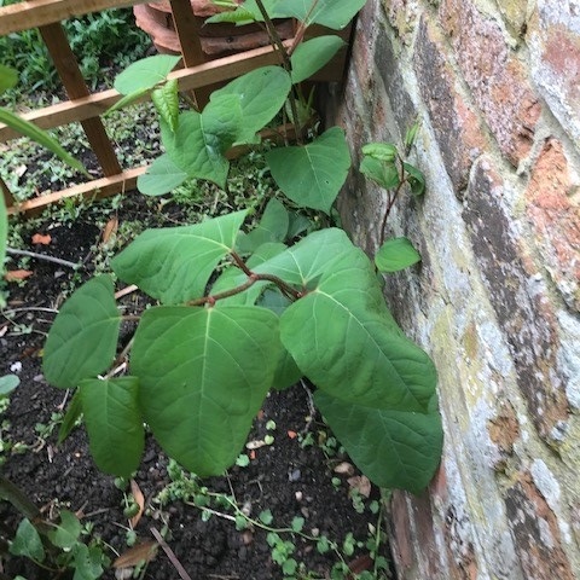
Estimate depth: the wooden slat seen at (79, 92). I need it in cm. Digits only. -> 102.0
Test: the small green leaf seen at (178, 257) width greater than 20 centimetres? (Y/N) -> N.
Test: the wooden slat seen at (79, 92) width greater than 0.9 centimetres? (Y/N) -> Y.
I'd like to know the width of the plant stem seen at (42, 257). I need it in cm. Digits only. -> 0.6
